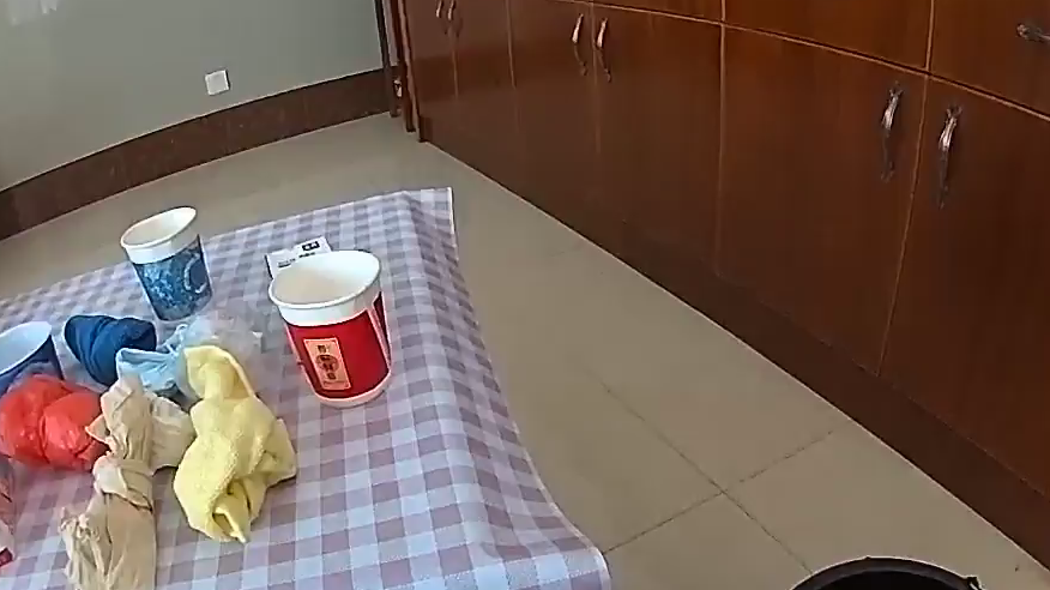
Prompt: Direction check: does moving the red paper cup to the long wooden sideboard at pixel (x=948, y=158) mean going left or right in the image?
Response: right

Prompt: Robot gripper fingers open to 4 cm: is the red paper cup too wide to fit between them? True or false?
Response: True.

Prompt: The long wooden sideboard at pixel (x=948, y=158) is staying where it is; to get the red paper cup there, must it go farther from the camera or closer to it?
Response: farther

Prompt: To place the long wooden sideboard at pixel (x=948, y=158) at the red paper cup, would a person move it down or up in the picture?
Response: down

